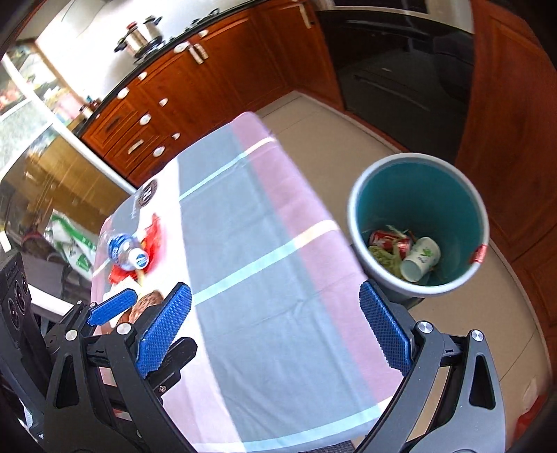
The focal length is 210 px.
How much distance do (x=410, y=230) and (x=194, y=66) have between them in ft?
4.028

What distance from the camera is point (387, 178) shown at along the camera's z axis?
0.331m

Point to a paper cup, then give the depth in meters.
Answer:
[420,258], 0.340 meters

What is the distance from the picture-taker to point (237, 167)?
14.00 inches

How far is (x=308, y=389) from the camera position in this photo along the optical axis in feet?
0.531

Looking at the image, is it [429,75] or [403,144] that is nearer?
[429,75]

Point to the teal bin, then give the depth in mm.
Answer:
(418, 223), 408 mm

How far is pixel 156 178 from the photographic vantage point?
0.471m

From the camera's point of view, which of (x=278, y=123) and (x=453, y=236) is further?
(x=278, y=123)

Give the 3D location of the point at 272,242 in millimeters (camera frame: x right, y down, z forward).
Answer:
(-3, 21, 259)

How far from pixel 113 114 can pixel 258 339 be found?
1304mm

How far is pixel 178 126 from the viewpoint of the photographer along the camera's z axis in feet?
3.540

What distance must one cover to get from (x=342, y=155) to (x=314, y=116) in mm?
376

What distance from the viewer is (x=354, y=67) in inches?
23.20

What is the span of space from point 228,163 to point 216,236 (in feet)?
0.481

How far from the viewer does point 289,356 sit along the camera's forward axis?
0.613ft

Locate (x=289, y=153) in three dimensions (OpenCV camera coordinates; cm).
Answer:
(7.1, -35.4, 101.7)

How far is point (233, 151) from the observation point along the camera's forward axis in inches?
15.20

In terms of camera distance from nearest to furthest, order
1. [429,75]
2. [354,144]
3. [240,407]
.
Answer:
1. [240,407]
2. [429,75]
3. [354,144]
